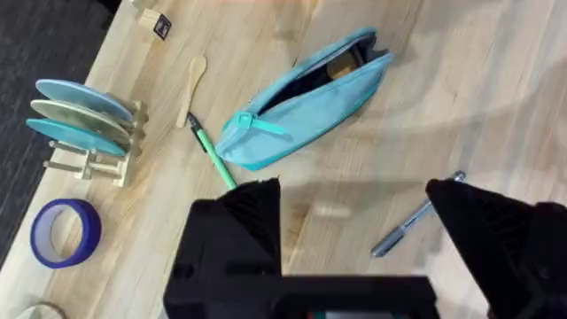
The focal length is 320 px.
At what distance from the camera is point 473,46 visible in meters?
0.405

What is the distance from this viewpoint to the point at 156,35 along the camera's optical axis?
479mm

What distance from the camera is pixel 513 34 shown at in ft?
1.305

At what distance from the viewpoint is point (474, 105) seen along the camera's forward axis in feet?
1.292

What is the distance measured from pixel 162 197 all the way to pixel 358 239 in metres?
0.274

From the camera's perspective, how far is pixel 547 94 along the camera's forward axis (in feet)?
1.245

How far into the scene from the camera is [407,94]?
411mm

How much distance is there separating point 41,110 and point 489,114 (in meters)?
0.539

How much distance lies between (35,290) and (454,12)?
0.699 m

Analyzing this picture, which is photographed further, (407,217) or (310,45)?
(310,45)

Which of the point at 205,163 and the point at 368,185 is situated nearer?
the point at 368,185

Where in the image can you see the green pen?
[211, 152]

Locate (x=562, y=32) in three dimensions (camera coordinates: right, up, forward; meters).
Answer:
(0.337, 0.156, 0.387)

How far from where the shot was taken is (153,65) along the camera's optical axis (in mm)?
494

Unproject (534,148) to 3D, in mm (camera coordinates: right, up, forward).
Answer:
(294, 17, 373)

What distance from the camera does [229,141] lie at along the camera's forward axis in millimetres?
358

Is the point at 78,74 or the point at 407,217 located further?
the point at 78,74

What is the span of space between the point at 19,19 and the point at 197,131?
6.431 ft
